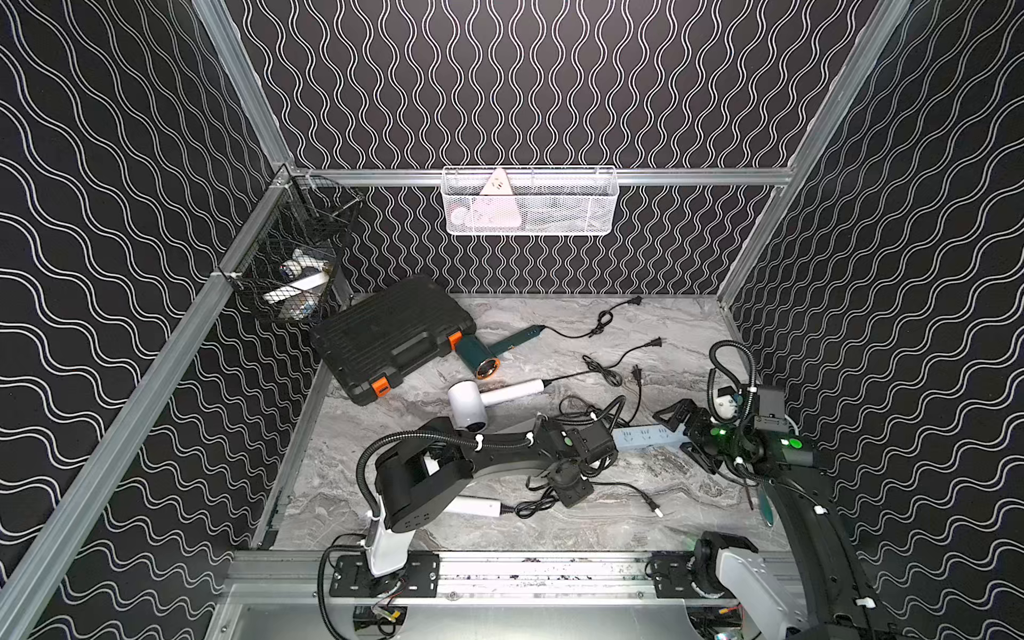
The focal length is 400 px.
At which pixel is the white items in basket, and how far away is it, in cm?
(305, 278), 77.5 cm
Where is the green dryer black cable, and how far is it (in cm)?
(605, 317), 117.4 cm
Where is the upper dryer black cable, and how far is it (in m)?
(608, 373), 1.037 m
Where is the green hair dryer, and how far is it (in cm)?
(482, 359), 99.4 cm
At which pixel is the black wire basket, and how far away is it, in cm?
(284, 267), 85.4 cm
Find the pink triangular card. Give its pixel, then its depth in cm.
(496, 206), 87.4 cm
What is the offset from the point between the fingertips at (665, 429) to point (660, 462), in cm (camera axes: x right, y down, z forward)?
2.7, 9.7, 10.3
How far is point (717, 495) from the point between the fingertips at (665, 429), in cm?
21.4
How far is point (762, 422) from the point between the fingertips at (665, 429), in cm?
21.7
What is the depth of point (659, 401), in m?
1.001
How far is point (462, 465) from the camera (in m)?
0.475
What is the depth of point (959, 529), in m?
0.587
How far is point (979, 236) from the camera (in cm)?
55.8
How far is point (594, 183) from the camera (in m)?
0.943
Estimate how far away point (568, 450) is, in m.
0.622
